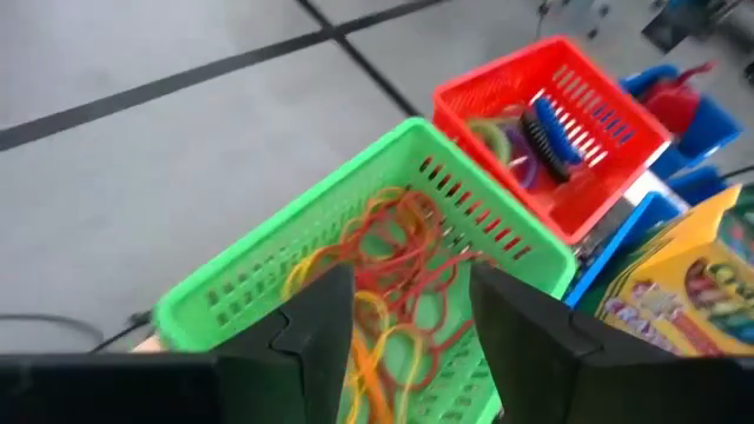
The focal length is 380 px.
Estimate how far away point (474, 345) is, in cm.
18.1
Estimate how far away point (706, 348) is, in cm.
18.8
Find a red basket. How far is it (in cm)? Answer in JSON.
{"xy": [619, 137], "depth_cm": 27.8}
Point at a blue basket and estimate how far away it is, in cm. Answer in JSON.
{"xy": [715, 130], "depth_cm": 161.8}
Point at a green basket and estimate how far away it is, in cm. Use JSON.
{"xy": [226, 295], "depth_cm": 16.1}
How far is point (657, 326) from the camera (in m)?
0.199
